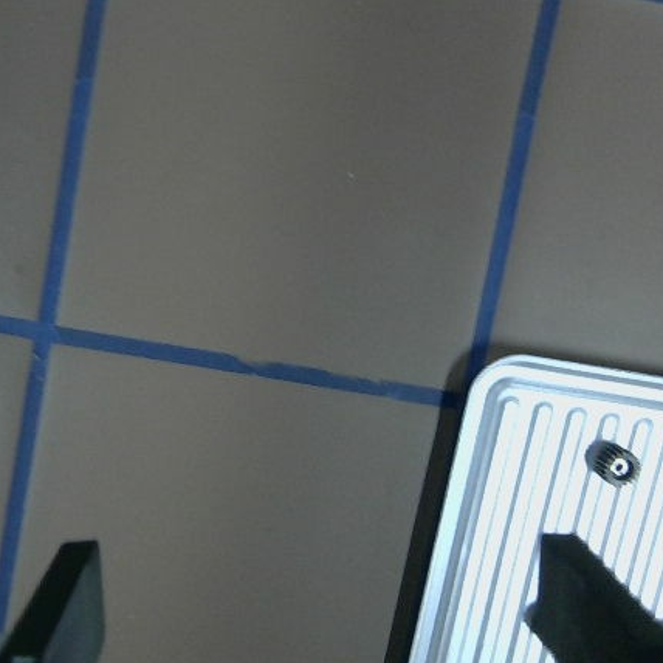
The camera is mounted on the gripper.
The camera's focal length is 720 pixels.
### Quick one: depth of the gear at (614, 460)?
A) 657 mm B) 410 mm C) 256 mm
B) 410 mm

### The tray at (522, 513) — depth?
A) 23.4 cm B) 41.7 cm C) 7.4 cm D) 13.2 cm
B) 41.7 cm

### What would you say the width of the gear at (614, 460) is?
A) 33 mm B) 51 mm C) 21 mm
C) 21 mm

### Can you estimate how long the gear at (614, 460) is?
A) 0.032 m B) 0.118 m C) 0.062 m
A) 0.032 m

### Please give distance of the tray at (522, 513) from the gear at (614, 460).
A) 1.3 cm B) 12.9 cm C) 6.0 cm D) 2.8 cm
C) 6.0 cm

